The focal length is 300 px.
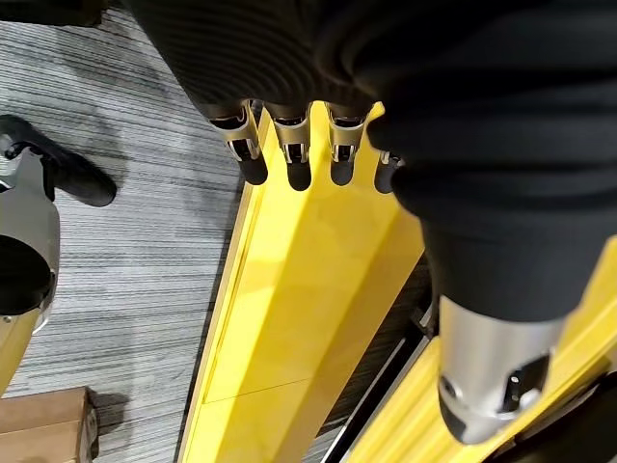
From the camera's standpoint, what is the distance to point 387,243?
2.228ft

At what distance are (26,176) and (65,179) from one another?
0.382ft

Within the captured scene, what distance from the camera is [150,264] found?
692 mm

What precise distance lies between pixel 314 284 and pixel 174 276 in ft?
1.168

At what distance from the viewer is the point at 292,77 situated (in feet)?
0.263

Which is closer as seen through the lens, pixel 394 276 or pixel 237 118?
pixel 237 118

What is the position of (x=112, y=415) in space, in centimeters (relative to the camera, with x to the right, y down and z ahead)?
(-58.0, 47.5, 86.5)

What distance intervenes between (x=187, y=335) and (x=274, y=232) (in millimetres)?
510

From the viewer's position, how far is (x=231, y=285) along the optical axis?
1.807ft

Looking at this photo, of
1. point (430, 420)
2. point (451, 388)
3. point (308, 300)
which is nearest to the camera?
point (451, 388)

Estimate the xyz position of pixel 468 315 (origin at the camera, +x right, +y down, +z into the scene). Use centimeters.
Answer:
(3.2, 1.4, 6.3)

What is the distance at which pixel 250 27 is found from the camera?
6.4cm

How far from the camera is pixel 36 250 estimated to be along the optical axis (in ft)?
1.000

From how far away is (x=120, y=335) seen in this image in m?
0.747

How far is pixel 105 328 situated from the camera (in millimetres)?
720

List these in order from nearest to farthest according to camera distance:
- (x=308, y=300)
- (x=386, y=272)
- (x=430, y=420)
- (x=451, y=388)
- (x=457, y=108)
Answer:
(x=457, y=108) → (x=451, y=388) → (x=430, y=420) → (x=308, y=300) → (x=386, y=272)

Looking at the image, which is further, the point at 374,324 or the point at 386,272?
the point at 374,324

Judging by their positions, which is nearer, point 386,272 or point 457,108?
point 457,108

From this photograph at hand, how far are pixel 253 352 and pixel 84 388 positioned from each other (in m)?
0.481

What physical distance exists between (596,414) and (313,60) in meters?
0.255

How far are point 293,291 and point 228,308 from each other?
0.434 feet

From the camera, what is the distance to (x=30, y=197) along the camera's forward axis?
1.181ft

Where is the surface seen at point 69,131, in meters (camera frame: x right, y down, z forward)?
(-0.407, -0.195, 0.502)
